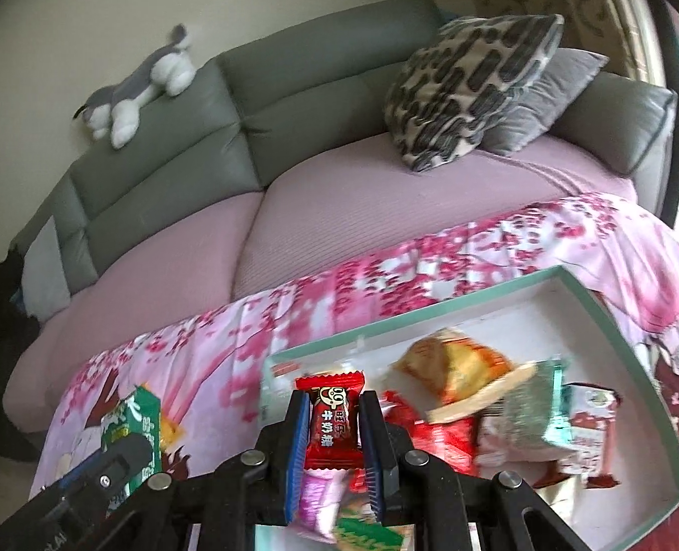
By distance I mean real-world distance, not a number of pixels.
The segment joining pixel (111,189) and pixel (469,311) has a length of 49 inches.
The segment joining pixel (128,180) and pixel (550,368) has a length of 49 inches.
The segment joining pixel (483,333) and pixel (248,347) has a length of 10 inches.
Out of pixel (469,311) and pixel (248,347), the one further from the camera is pixel (248,347).
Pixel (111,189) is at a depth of 36 inches.
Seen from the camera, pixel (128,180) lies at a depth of 36 inches.
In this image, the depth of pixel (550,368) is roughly 6 inches.
